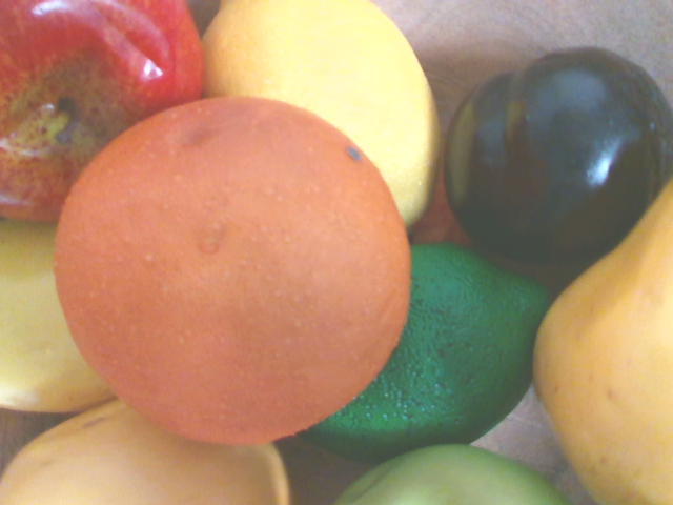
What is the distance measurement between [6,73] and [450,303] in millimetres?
117

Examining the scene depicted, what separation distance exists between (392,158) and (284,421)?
0.079 meters

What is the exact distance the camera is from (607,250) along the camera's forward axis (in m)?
0.166

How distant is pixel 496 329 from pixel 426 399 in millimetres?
26

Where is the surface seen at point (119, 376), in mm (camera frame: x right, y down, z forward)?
(-41, 24, 120)

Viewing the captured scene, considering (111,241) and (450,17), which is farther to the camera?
(450,17)

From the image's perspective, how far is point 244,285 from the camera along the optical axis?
11.3cm

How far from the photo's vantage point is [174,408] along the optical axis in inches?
4.77

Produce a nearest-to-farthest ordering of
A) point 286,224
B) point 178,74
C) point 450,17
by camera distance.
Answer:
point 286,224 < point 178,74 < point 450,17

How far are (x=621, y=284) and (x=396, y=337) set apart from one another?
48mm

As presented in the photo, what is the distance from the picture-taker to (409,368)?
16.4 centimetres

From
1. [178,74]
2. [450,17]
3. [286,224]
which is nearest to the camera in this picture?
[286,224]

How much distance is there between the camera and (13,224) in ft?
0.546

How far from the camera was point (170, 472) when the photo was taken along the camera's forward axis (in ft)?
0.487

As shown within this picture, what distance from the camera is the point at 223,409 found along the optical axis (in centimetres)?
12.1

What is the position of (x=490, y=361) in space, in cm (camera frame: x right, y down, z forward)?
(4.0, 3.0, 16.7)

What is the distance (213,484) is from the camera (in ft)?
0.489

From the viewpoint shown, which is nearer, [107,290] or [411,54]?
[107,290]

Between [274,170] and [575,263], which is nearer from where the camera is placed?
[274,170]

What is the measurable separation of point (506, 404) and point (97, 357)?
0.106m

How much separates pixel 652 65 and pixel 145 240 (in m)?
0.163

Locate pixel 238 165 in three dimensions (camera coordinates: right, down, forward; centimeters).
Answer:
(-1.8, -1.5, 11.6)

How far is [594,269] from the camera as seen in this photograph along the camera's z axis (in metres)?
0.151
